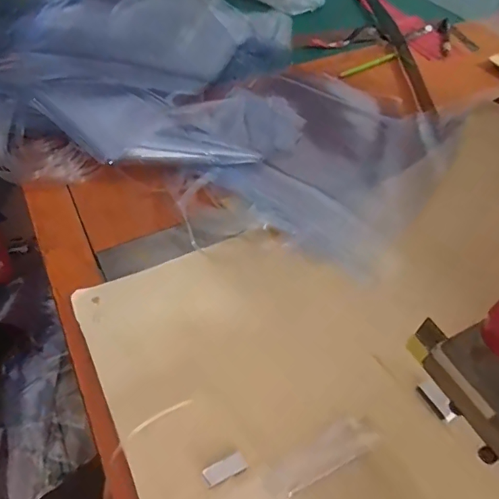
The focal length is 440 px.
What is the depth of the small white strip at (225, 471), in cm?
31.9
